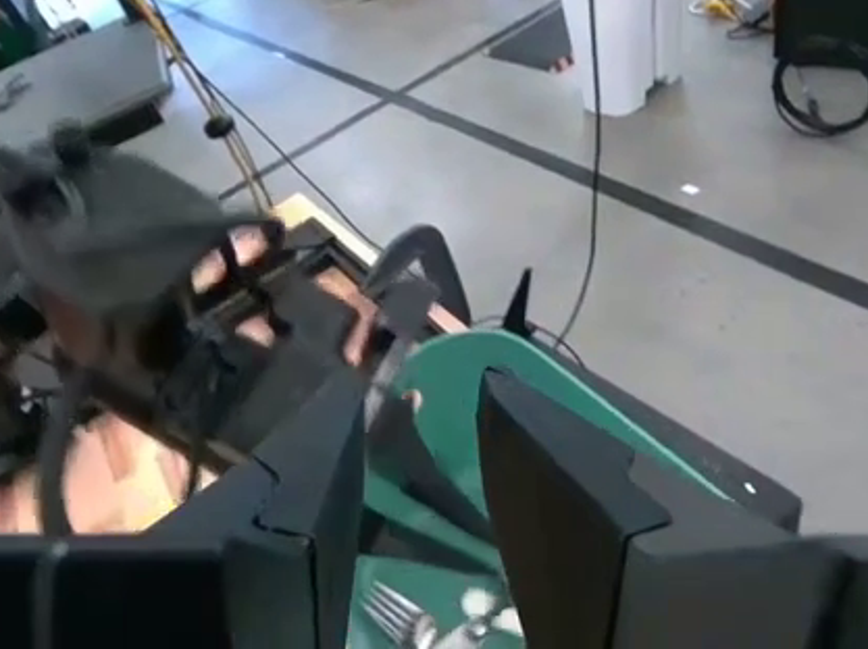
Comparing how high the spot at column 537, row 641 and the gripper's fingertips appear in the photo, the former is lower.
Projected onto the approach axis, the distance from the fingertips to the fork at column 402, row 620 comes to 22.5 cm.
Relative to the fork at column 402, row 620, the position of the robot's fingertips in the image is higher.
